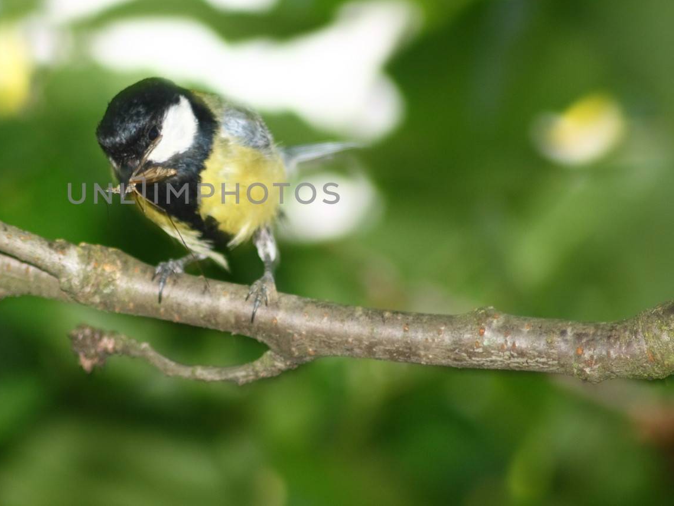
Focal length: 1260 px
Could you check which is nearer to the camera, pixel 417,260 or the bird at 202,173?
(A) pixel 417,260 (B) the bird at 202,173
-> B
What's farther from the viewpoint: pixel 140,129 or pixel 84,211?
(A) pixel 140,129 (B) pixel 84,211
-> B
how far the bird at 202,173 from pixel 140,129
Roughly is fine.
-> 4 cm.
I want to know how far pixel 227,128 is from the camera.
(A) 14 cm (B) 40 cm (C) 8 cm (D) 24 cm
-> B
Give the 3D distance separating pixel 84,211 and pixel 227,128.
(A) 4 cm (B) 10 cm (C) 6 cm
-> C
